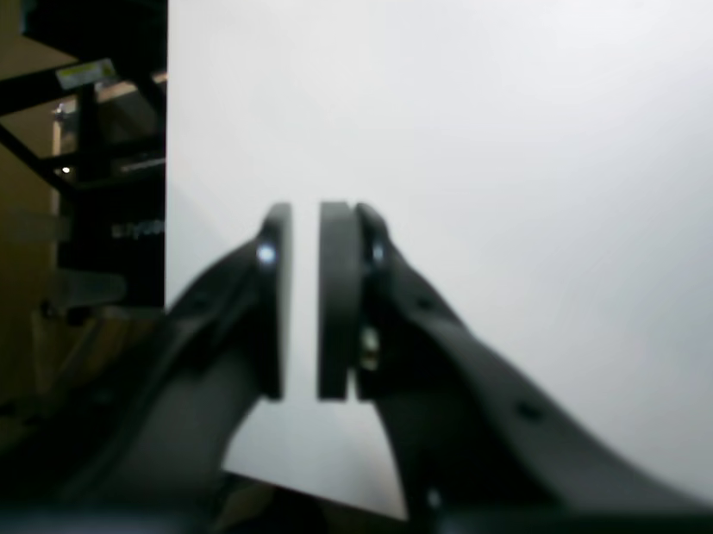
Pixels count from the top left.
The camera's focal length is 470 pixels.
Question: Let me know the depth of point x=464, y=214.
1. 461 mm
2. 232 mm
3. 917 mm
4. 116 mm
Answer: 2. 232 mm

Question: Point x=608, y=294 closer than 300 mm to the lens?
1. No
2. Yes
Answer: 2. Yes

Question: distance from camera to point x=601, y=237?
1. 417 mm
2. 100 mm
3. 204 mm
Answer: 3. 204 mm

